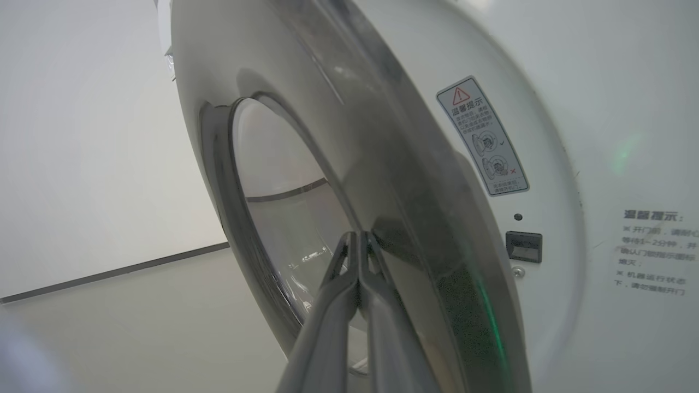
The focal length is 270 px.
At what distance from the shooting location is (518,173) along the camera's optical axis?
121 millimetres

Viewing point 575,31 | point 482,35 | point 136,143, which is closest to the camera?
point 575,31

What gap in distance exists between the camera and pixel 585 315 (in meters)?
0.114

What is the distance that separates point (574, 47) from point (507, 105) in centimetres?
2.9

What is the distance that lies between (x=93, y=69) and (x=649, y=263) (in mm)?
1552

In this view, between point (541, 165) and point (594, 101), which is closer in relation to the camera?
point (594, 101)

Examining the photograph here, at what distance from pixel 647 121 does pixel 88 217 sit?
166.0 cm

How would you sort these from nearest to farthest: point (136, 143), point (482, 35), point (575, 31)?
point (575, 31) < point (482, 35) < point (136, 143)

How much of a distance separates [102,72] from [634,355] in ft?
5.084

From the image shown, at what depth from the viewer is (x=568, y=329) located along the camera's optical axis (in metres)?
0.123

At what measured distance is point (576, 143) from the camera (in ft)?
0.309

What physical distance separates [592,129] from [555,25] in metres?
0.038

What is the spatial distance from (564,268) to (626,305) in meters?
0.024

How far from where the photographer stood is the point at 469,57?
11.3cm

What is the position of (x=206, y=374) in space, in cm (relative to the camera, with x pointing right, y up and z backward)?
(-36.9, -45.5, -65.7)

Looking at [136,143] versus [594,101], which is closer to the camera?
[594,101]

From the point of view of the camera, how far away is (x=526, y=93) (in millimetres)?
103

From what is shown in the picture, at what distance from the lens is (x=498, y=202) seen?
0.133 metres

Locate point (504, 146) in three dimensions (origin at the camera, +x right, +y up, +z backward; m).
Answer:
(0.070, 0.022, -0.120)

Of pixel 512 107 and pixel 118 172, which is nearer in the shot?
pixel 512 107

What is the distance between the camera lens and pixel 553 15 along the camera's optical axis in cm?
8.6

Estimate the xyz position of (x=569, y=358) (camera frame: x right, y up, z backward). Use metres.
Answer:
(0.107, -0.080, -0.126)

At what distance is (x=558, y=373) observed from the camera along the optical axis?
131 millimetres
